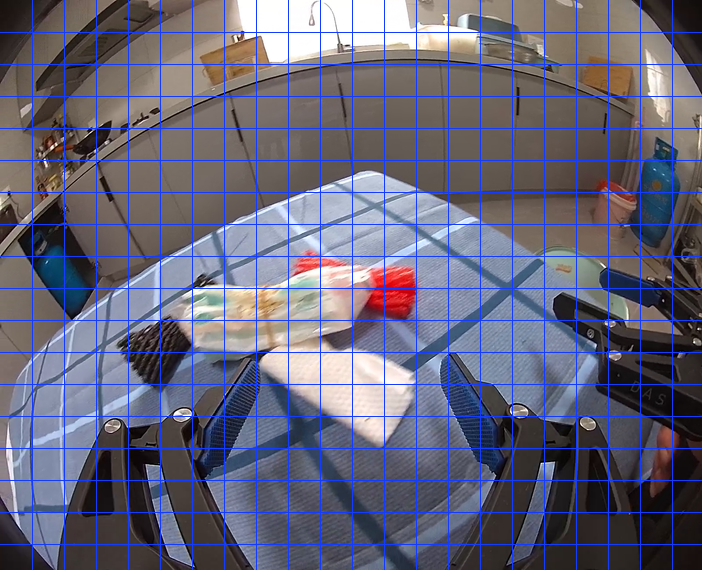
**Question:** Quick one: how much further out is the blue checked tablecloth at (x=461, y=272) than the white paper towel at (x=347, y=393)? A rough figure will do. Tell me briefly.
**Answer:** I'd say 8 cm.

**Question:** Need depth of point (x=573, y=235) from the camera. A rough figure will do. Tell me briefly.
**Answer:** Estimated at 99 cm.

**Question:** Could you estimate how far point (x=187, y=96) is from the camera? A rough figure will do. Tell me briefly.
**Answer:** It's roughly 110 cm from the lens.

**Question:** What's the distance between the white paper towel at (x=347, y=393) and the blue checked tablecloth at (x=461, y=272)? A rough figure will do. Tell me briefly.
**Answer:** About 16 cm, straight-line.

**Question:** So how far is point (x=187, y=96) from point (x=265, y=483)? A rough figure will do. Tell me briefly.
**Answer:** About 184 cm apart.

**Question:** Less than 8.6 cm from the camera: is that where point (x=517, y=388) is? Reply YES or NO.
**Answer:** NO.

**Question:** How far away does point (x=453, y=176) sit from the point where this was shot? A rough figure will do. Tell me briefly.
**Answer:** Looks like 115 cm.

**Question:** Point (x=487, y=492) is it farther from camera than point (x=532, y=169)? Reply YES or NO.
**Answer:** NO.

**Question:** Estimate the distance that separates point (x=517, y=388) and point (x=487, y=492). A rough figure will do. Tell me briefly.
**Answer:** 8 cm

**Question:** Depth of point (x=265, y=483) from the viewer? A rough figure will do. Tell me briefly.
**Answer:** Roughly 13 cm from the viewpoint.

